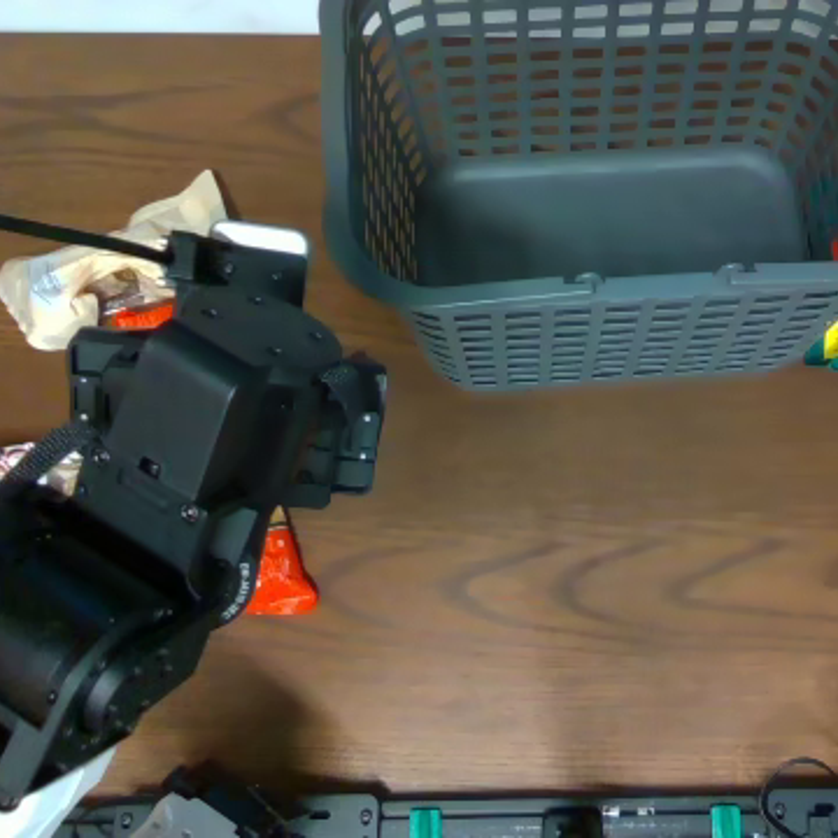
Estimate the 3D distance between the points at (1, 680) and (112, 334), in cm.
20.2
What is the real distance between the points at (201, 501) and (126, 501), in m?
0.028
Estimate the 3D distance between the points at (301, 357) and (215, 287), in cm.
4.8
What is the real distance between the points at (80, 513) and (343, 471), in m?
0.164
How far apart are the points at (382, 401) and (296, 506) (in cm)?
6.4
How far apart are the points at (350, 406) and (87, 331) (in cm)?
12.2
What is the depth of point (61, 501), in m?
0.372
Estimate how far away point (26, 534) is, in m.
0.336
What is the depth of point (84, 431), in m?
0.505
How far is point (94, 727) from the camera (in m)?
0.329
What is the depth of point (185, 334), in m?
0.344
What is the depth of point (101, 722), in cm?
32.7
